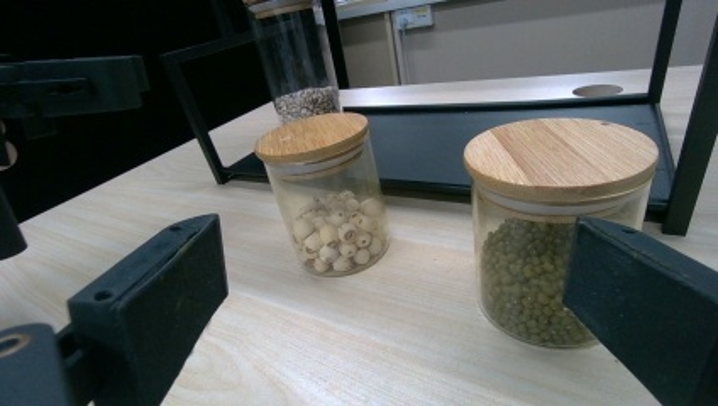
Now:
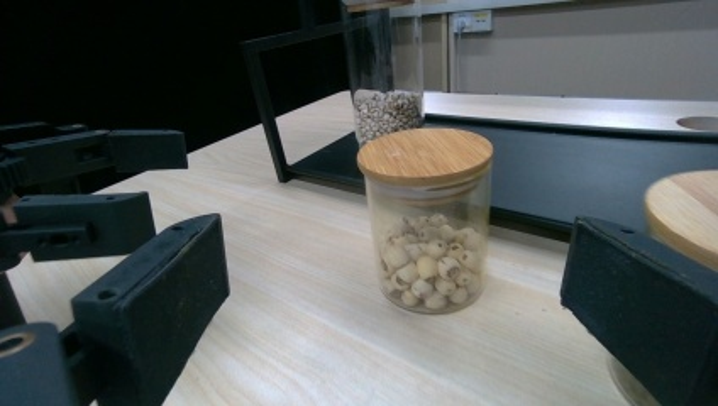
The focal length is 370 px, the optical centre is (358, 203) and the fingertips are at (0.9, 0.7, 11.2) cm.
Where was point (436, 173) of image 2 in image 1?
[312, 148]
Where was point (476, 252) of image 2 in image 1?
[372, 216]
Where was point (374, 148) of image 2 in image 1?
[271, 136]
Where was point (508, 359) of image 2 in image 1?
[400, 301]
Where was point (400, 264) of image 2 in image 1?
[306, 235]
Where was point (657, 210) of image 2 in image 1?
[469, 154]
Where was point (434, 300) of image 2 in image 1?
[340, 263]
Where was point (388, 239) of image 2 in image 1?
[299, 216]
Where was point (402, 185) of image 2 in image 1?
[286, 162]
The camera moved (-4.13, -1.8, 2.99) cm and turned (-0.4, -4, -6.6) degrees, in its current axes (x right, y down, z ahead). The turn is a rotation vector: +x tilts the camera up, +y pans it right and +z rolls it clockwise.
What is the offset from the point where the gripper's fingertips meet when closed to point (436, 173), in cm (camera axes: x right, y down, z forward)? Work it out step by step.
Match in image 1: (312, 148)
Lens distortion: small
Corrected for the turn = (312, 148) rotated by (0.4, 4, 6.6) degrees = (345, 142)
Disparity in x = 345 - 436 = -91 px
Pixels from centre = 345 - 358 = -13 px
Depth = (focal length * move right - pixels from centre * move ahead) / disparity = (370 * (-4.13) - (-13) * 2.99) / (-91) = (-1528.1 - (-38.87)) / (-91) = -1489.23 / (-91) = 16.4 cm
Right of the camera = (x - centre x) * depth / focal length = (436 - 358) * 16.4 / 370 = 3.5 cm
Down from the camera = (y - centre y) * depth / focal length = (173 - 203) * 16.4 / 370 = -1.3 cm
Offset = (right, down, depth) - fingertips = (3.5, -1.3, 16.4) - (0.9, 0.7, 11.2) = (2.6, -2.0, 5.2) cm
If I closed now, would that point be between the fingertips? no
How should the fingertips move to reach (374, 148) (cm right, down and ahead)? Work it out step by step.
Match in image 1: (271, 136)
Lens distortion: small
Corrected for the turn = (271, 136) rotated by (0.4, 4, 6.6) degrees = (306, 126)
Disparity in x = 306 - 374 = -68 px
Pixels from centre = 306 - 358 = -52 px
Depth = (focal length * move right - pixels from centre * move ahead) / disparity = (370 * (-4.13) - (-52) * 2.99) / (-68) = (-1528.1 - (-155.48)) / (-68) = -1372.62 / (-68) = 20.2 cm
Right of the camera = (x - centre x) * depth / focal length = (374 - 358) * 20.2 / 370 = 0.9 cm
Down from the camera = (y - centre y) * depth / focal length = (148 - 203) * 20.2 / 370 = -3.0 cm
Offset = (right, down, depth) - fingertips = (0.9, -3.0, 20.2) - (0.9, 0.7, 11.2) = (0.0, -3.7, 9.0) cm
If I closed now, would that point be between the fingertips? no
